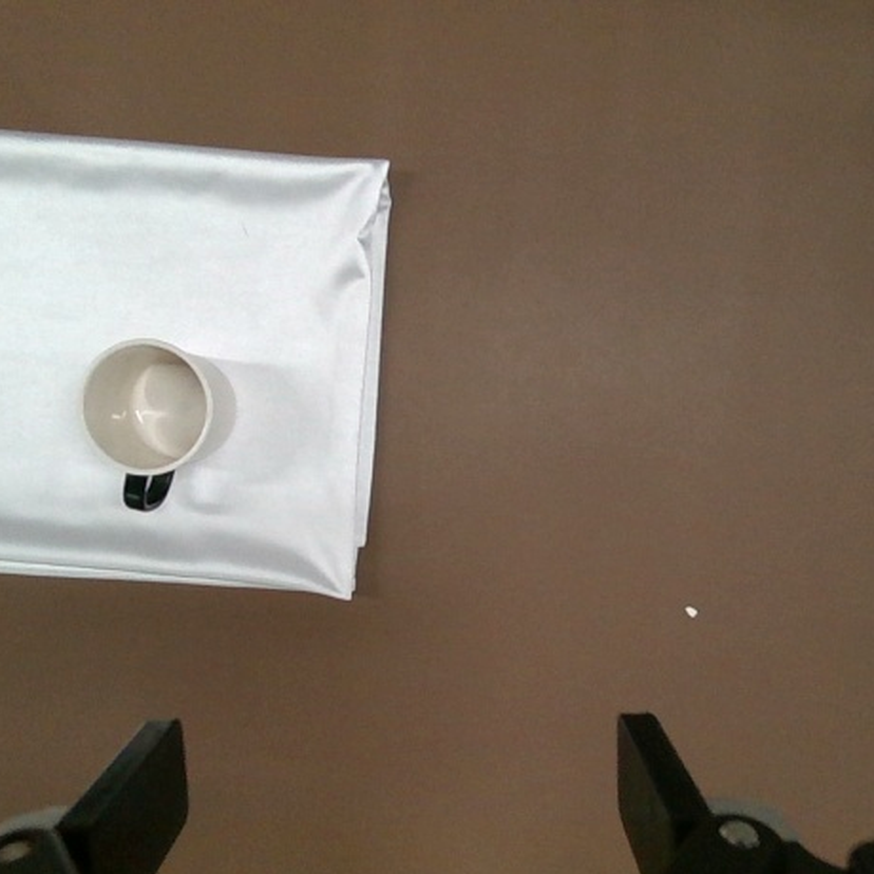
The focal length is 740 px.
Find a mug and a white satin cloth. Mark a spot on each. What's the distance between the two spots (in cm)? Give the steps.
Mug: at (158, 407), depth ≈ 59.1 cm
White satin cloth: at (6, 255), depth ≈ 58.0 cm
Difference in the image plane ≈ 16.9 cm
Depth difference = 59.1 - 58.0 = 1.1 cm
Distance = √(difference in the image plane² + depth difference²) = √(16.9² + 1.1²) = 16.9 cm
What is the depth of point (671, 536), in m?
0.61
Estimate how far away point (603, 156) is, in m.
0.59
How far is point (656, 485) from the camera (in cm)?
60.8
